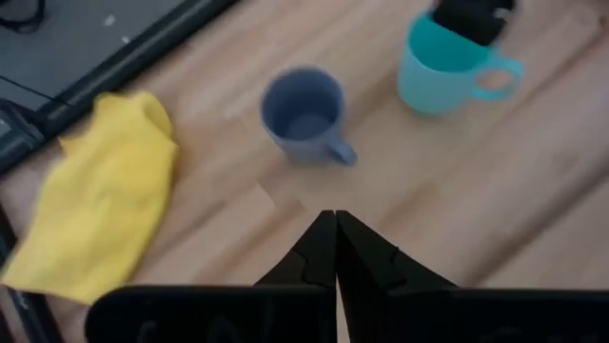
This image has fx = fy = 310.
(1) If a cursor moved straight across the picture from right to left, would it pass the black bar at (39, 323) before the handle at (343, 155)?
(1) yes (2) no
Solution: (2)
(2) Seen from the camera, does reaching the handle from its left put the hand between the black bar and the handle?
(1) yes (2) no
Solution: (1)
(3) Taking x to grow rightward, would the offset dx = x_object - x_centre for the cyan mug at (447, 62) be positive or negative?
(1) negative (2) positive
Solution: (2)
